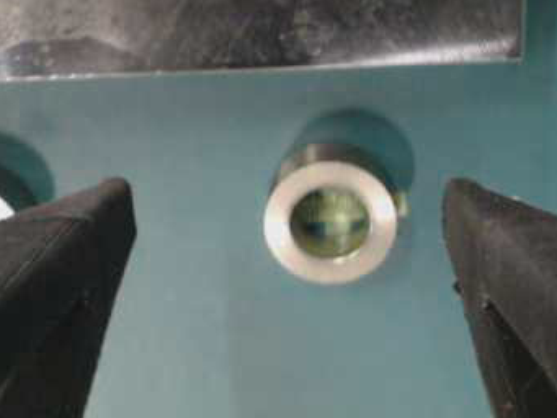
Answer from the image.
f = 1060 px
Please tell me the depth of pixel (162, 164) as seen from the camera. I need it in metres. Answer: 0.204 m
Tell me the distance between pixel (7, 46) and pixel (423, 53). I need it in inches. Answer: 2.6 in
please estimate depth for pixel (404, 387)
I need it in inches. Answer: 8.8 in
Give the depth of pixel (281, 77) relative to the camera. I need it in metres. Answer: 0.196 m
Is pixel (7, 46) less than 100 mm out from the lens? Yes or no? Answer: no
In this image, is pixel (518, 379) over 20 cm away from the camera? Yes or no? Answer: no
